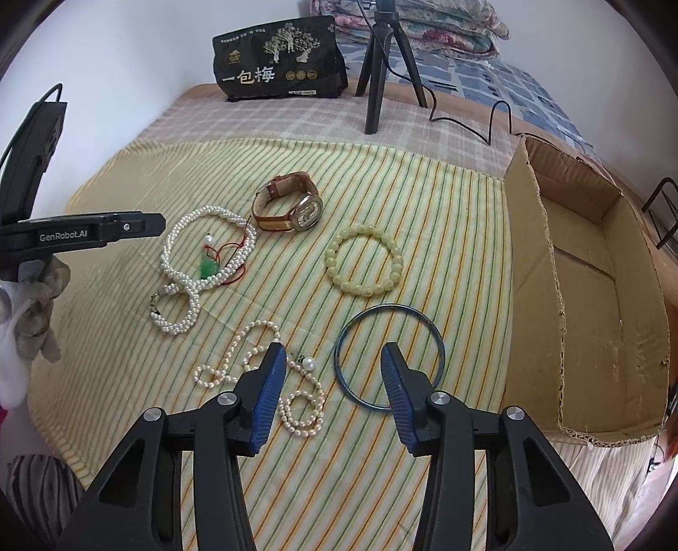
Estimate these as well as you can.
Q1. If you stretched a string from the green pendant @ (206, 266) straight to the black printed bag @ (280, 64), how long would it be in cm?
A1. 36 centimetres.

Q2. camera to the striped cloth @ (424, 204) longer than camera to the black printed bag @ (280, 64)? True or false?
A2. False.

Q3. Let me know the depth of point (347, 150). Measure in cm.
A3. 26 centimetres.

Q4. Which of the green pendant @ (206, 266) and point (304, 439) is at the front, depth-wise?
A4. Point (304, 439).

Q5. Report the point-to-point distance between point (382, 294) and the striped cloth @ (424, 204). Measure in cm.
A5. 10 centimetres.

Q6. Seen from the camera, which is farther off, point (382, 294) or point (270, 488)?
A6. Point (382, 294).

